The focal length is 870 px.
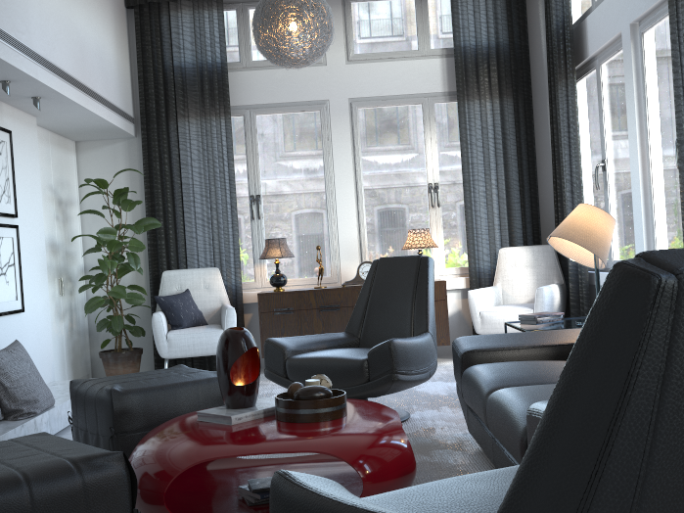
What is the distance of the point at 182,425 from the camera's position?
2971 mm

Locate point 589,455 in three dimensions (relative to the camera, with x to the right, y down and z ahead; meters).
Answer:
(0.32, 0.26, 1.12)

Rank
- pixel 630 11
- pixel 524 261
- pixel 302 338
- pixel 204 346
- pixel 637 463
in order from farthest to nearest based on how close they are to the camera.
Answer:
pixel 524 261 → pixel 204 346 → pixel 630 11 → pixel 302 338 → pixel 637 463

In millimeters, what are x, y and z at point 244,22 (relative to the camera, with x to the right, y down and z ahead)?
(-773, -1853, 6885)

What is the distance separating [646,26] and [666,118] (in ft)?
1.86

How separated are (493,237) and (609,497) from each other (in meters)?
5.71

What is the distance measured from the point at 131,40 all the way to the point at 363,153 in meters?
2.04

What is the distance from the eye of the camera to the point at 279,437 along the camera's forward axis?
269 cm

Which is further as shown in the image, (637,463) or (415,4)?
(415,4)

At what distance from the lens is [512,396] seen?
272 cm

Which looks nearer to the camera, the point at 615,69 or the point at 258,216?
the point at 615,69

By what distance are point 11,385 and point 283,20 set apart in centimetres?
255

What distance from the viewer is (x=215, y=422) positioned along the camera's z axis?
9.62 ft

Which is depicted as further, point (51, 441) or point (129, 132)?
point (129, 132)

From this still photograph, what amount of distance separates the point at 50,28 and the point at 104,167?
2071 millimetres

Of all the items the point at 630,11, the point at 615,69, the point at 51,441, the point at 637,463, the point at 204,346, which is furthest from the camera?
the point at 204,346

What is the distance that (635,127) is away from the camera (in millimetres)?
5110

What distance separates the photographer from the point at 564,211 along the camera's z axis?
646 cm

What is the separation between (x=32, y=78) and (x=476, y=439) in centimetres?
297

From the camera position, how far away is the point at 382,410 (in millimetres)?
3060

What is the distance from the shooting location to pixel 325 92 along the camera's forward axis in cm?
689

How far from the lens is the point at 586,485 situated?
1120mm

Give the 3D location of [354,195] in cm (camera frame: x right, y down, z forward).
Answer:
(10, -49, 690)
